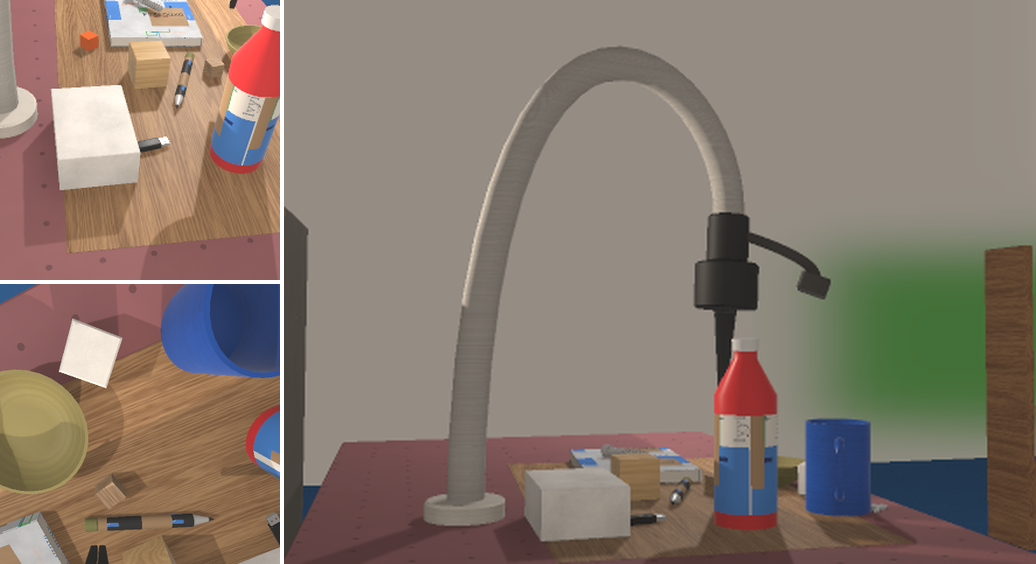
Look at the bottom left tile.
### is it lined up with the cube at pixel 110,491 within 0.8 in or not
Yes

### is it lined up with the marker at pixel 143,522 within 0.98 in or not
No

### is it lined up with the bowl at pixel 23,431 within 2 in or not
No

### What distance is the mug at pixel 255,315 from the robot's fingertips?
The mug at pixel 255,315 is 22 cm away.

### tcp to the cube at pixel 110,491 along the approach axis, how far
9 cm forward.

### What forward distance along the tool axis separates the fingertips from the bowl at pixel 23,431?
10 cm more.

